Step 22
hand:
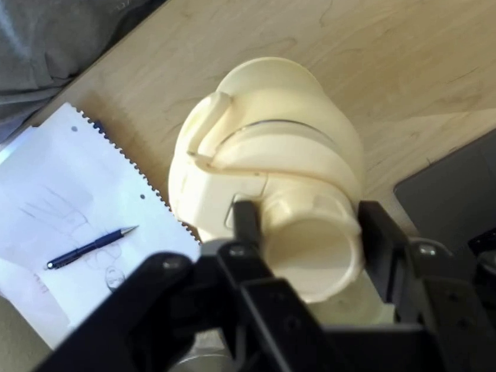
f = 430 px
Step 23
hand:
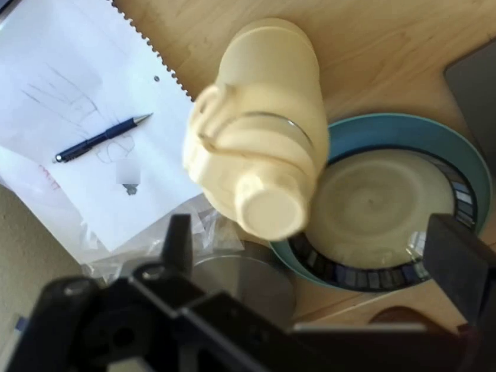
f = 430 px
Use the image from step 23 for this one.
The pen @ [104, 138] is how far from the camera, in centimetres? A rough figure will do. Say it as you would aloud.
Forty-nine centimetres
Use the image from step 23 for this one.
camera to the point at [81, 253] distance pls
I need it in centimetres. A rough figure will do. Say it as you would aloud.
Sixty-one centimetres
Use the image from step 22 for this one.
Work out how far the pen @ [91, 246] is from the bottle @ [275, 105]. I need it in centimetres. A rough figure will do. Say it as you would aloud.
Forty-two centimetres
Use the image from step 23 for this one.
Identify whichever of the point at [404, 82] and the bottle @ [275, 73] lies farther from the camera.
The point at [404, 82]
